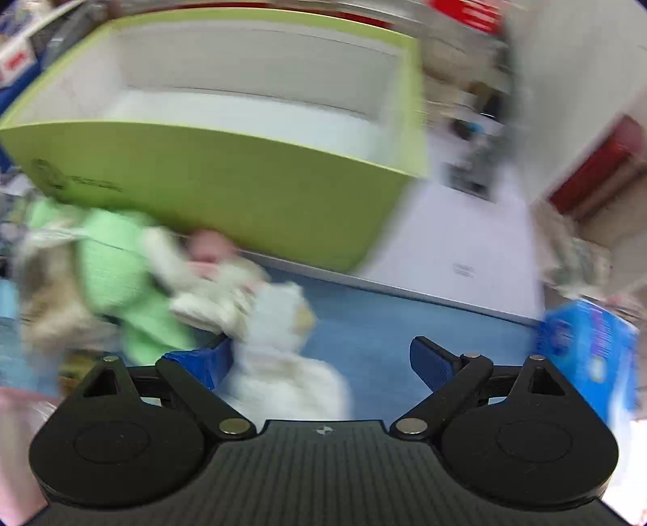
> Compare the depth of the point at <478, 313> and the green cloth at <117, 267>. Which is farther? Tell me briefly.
My answer is the point at <478, 313>.
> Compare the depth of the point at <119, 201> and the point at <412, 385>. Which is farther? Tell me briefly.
My answer is the point at <412, 385>.
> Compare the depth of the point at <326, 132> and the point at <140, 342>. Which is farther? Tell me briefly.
My answer is the point at <326, 132>.
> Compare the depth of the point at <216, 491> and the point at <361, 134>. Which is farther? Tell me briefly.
My answer is the point at <361, 134>.
